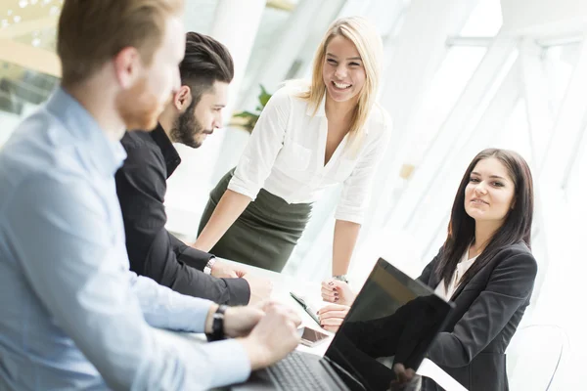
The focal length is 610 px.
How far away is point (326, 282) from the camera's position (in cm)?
241

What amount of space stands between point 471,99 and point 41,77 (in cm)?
414

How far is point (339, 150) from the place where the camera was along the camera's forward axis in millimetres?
2709

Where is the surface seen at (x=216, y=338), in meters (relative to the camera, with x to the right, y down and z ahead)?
(-0.18, 0.33, 1.41)

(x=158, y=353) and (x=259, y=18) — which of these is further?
(x=259, y=18)

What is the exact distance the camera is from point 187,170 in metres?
5.41

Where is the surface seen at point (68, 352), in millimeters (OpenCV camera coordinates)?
(-392, 274, 1058)

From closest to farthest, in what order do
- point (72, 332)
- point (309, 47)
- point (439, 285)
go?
point (72, 332) → point (439, 285) → point (309, 47)

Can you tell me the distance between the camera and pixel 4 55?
5836 millimetres

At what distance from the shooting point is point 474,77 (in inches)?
205

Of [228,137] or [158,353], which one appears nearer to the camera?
[158,353]

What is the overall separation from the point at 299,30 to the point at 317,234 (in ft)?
10.7

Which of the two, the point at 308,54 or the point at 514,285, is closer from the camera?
the point at 514,285

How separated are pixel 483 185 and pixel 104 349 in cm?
182

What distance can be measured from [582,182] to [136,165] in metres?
2.89

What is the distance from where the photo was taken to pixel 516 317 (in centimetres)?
221

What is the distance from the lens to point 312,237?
25.6 ft

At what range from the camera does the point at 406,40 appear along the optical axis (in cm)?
578

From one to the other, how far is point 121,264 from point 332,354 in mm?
665

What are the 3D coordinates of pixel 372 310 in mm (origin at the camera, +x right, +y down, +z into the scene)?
(194, 284, 1495)

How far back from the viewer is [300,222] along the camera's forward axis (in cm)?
305

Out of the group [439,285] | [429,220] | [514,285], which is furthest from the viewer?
[429,220]

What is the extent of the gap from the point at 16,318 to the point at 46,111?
348 mm
